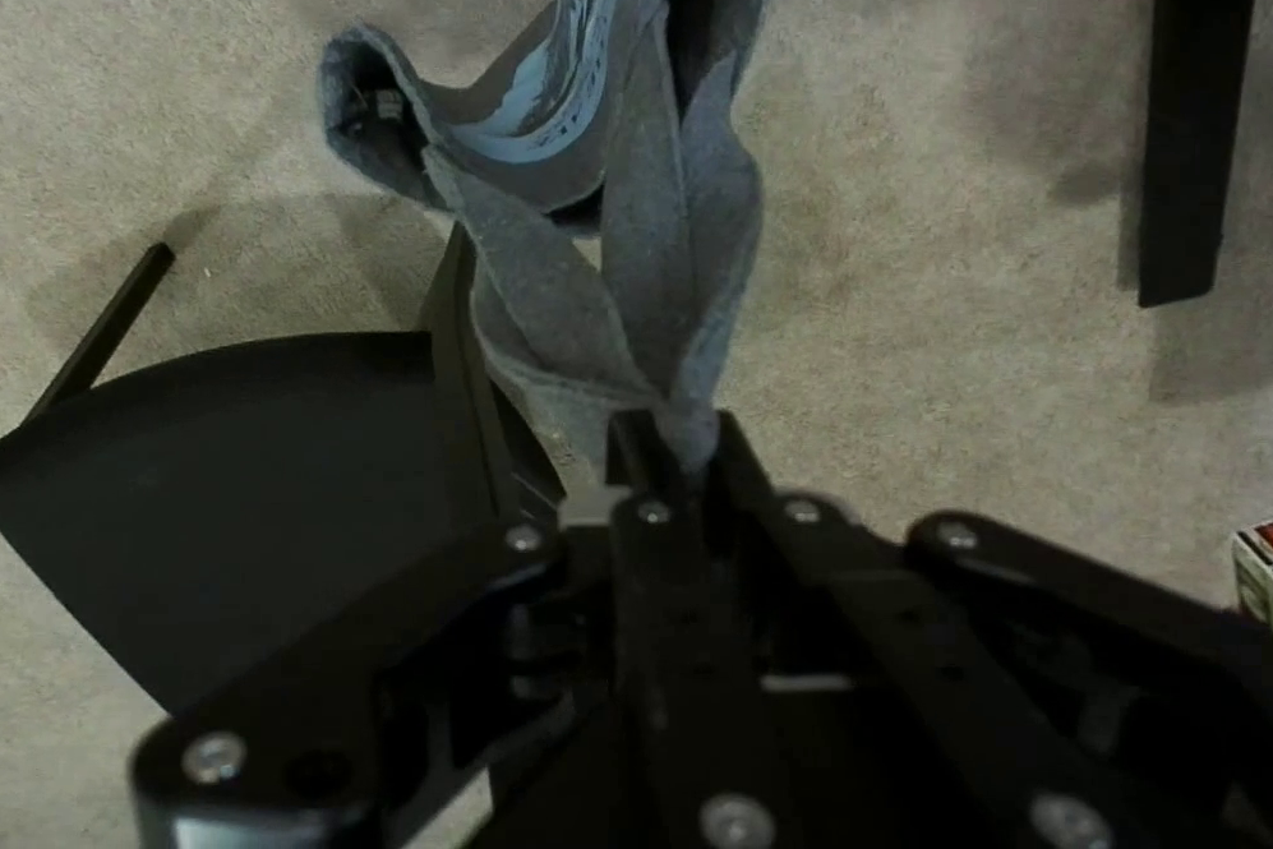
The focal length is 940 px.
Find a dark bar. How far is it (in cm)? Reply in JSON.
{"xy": [1195, 110], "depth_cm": 99.0}
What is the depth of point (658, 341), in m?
0.176
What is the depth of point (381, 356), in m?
0.704
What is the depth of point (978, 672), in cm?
8.9
